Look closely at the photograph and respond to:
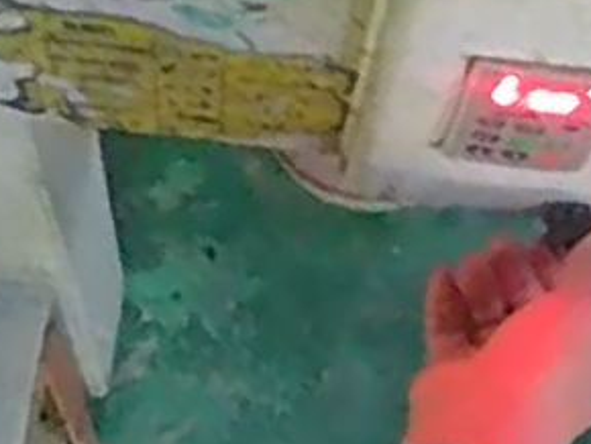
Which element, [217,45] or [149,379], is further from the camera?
[149,379]

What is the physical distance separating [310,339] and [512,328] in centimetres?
91.2

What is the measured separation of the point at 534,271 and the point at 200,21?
0.645 ft

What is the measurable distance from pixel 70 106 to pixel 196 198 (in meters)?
0.91

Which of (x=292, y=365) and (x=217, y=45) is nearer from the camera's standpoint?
(x=217, y=45)

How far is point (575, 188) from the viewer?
598 mm

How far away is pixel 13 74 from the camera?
59.6cm

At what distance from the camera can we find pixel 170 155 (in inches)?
60.02

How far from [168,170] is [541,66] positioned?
1.05 metres

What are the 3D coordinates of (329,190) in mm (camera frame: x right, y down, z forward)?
(37, -35, 1485)

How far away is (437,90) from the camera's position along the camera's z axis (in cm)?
53.8

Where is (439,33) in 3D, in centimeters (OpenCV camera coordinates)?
(5.3, -7.0, 49.8)

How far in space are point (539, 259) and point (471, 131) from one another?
100 mm

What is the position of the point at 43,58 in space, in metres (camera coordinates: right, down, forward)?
(-0.110, -0.072, 0.573)

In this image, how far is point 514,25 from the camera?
0.48 meters

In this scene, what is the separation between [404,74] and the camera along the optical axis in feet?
1.76

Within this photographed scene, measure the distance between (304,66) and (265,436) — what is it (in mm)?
901

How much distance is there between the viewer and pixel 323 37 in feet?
1.77

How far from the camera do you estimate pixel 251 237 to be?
4.964 feet

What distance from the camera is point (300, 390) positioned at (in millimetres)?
1432
